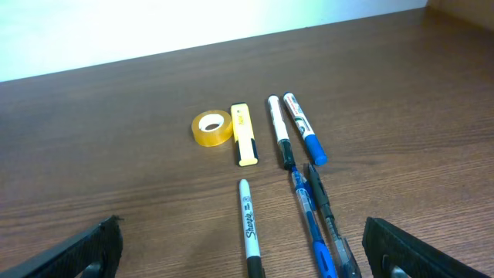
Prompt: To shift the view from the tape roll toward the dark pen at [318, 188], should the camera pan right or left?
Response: right

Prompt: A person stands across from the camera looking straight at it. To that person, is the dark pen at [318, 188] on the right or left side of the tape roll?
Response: left

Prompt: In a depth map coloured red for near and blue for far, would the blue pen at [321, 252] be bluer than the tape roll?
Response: no

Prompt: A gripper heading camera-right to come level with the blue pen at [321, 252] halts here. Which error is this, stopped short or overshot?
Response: stopped short

